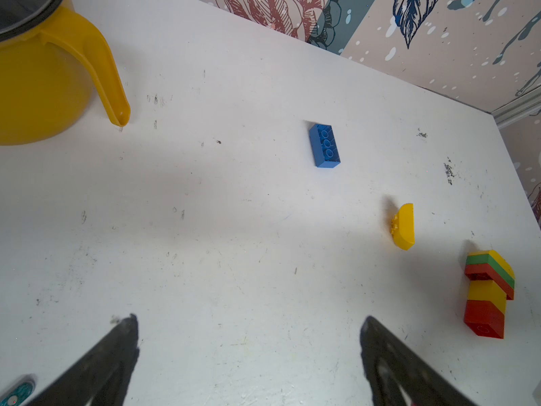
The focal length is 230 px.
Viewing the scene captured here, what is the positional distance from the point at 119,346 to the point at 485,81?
896 mm

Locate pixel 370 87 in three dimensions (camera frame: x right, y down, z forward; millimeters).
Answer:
(212, -233, 510)

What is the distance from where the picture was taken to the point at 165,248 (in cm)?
24.2

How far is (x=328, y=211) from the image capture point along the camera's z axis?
1.167 ft

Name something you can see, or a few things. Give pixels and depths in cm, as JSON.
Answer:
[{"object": "yellow pot", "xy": [5, 84], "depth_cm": 14.8}]

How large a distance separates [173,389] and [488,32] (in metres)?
0.812

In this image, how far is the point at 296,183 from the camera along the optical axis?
34.6 cm

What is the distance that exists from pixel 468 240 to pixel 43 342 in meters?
0.649

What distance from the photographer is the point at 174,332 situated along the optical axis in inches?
8.81

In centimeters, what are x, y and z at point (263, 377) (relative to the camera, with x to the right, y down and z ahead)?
(-0.9, 17.5, 24.9)

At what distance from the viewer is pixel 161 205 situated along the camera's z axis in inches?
9.95

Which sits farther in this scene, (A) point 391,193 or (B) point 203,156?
(A) point 391,193

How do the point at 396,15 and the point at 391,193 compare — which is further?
the point at 396,15

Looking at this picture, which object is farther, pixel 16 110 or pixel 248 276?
pixel 248 276

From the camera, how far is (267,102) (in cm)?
37.1

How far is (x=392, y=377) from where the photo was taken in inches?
3.28

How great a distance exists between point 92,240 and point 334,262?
296 millimetres

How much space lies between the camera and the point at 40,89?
170mm
